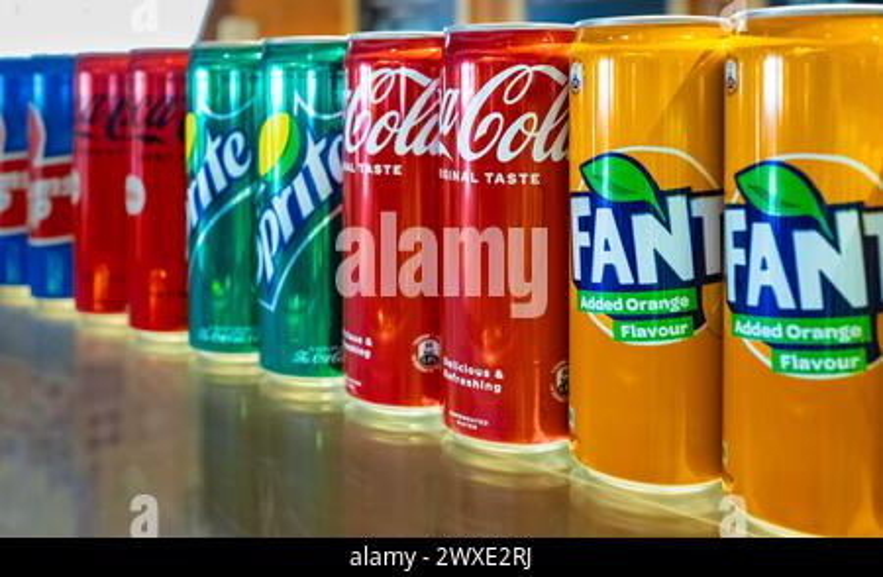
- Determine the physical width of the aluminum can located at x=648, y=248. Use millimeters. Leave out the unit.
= 47
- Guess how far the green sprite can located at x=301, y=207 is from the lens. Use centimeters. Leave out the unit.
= 65.6
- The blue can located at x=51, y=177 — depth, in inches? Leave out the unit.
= 32.5
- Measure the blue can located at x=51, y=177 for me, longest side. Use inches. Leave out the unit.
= 4.6
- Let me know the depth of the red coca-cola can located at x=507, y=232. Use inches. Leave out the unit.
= 22.7
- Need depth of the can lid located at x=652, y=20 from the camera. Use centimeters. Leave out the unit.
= 53.6
